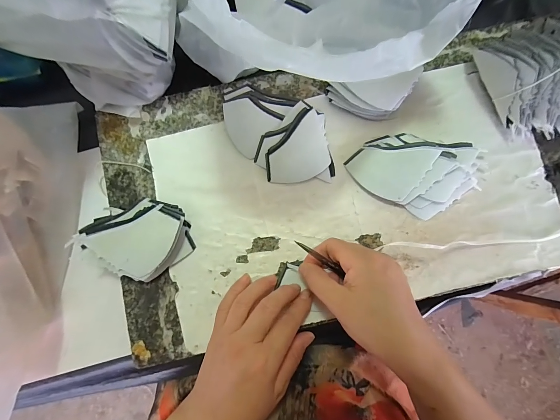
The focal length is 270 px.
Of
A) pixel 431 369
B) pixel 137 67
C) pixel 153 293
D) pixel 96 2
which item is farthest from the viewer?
pixel 153 293

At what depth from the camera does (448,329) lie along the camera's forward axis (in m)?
1.010

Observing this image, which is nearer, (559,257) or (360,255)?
(360,255)

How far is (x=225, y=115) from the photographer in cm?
31.7

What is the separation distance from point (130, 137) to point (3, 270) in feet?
0.581

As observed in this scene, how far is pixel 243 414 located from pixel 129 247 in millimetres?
189

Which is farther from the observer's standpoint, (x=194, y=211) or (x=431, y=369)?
(x=194, y=211)

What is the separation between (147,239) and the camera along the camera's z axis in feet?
0.918

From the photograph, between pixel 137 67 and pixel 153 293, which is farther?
pixel 153 293

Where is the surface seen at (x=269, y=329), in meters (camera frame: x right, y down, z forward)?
(-0.010, 0.112, 0.252)

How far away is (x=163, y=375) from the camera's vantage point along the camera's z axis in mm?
400

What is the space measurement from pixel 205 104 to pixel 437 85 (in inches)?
11.10

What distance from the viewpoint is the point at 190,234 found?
303 mm

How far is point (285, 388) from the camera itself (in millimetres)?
253

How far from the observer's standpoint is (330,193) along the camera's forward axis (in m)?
0.312

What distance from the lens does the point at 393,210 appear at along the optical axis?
0.308 metres

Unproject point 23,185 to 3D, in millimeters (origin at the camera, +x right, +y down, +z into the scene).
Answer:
(-273, -26, 287)

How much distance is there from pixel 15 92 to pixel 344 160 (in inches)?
16.95

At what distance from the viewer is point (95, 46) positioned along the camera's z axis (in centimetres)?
25.4

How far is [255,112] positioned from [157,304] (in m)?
0.242

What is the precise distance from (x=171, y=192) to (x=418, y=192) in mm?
276

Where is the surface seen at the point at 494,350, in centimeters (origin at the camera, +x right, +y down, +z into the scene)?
(79.7, 52.3, 100.4)

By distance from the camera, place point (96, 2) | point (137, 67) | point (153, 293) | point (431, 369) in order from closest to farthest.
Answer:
point (431, 369), point (96, 2), point (137, 67), point (153, 293)
